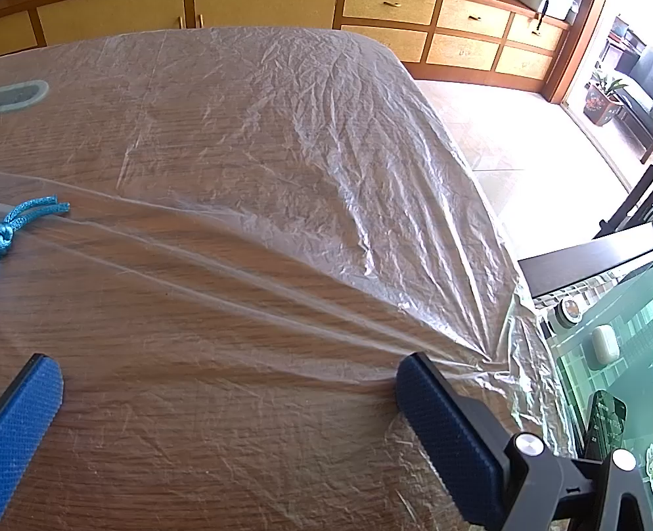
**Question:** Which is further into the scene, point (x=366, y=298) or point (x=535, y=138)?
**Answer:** point (x=535, y=138)

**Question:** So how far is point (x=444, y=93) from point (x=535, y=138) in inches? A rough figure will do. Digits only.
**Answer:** 19

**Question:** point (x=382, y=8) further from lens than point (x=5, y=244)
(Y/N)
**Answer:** Y.

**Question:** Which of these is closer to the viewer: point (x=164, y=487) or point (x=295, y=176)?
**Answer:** point (x=164, y=487)

